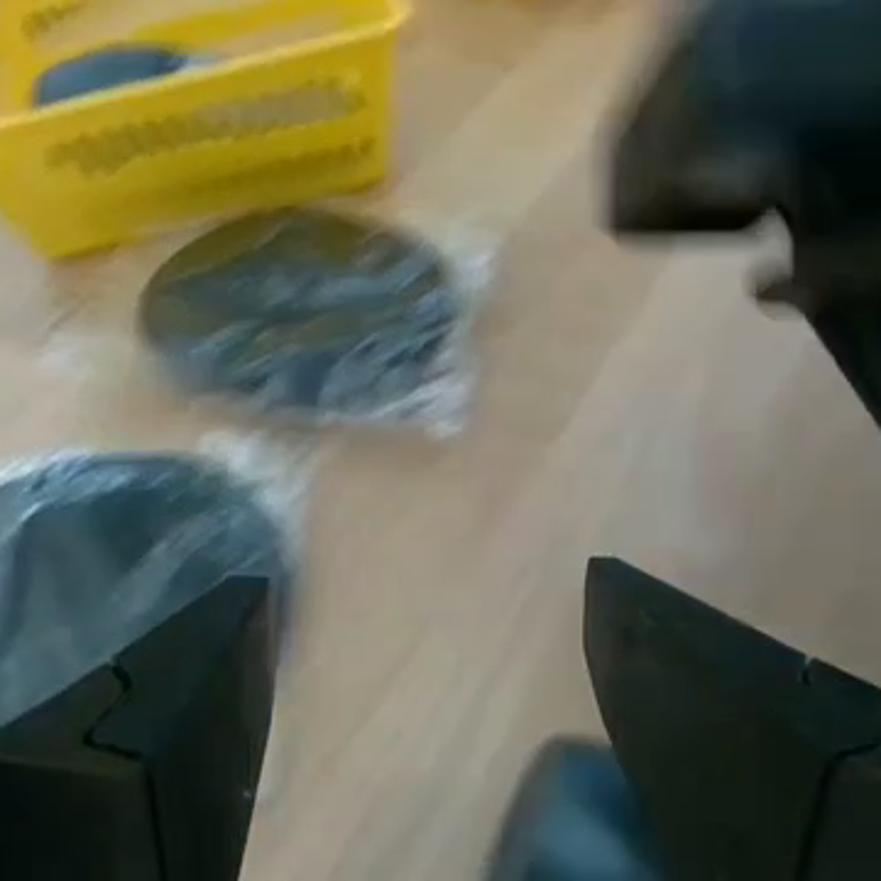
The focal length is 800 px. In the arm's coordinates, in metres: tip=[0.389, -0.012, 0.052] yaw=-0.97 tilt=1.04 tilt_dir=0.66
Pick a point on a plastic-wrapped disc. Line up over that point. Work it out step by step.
Plastic-wrapped disc: at (91, 546)
Spot straight below the gripper: (438, 744)
Offset right in the picture ≈ -0.081 m
Offset up in the picture ≈ 0.050 m
Picture right, in the arm's axes = (cos(yaw), sin(yaw)) = (cos(-0.97), sin(-0.97)) = (0.565, -0.825)
Picture up, in the arm's axes = (-sin(yaw), cos(yaw)) = (0.825, 0.565)
Move = offset right × picture right + offset up × picture up = -0.081 × (0.565, -0.825) + 0.050 × (0.825, 0.565) = (-0.005, 0.095) m
Target = tip + move = (0.389, -0.012) + (-0.005, 0.095) = (0.384, 0.083) m
Distance to move = √((-0.005)² + 0.095²) = 0.095 m
Lined up before the move (within 0.02 m)? 0.095 ≥ 0.02, so no
